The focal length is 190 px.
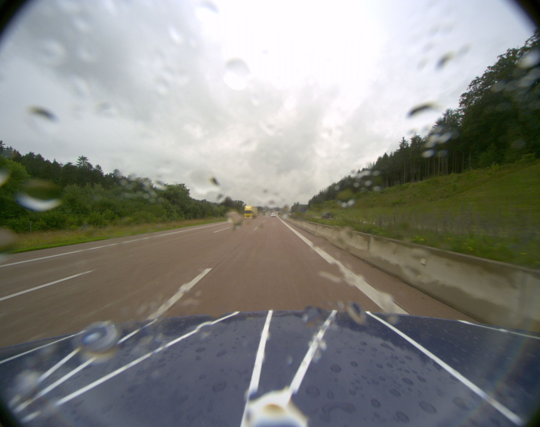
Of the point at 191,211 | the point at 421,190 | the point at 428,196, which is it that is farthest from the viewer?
the point at 191,211

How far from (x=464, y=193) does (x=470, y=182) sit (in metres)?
7.01

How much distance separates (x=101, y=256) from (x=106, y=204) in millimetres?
33459

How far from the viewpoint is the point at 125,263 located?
6.95m

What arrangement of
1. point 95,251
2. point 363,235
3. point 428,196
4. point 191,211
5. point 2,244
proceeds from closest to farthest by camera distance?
point 363,235, point 95,251, point 2,244, point 428,196, point 191,211

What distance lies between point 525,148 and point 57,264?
6985cm

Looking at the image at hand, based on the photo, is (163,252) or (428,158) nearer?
(163,252)

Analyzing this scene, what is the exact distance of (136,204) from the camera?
138 ft

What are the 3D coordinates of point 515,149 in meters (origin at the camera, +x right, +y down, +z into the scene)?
(52.47, -14.07, 40.64)

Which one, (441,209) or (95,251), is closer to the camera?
(95,251)

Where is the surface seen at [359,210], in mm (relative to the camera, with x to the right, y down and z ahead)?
(30601, -1615, 65939)

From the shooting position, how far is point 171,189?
199 ft

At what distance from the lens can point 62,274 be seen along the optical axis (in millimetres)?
5856

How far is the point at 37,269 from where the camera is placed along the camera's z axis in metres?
6.41

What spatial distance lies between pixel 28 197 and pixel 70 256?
2373 cm

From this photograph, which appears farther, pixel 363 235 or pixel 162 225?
pixel 162 225

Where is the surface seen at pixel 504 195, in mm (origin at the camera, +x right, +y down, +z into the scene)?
(34157, -2977, 27781)

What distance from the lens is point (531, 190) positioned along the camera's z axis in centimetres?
2548

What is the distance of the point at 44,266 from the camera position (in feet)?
22.6

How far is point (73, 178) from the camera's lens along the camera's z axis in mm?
75609

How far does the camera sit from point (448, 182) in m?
45.0

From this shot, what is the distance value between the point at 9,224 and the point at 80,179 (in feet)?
250

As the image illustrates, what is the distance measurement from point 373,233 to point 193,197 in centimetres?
7365
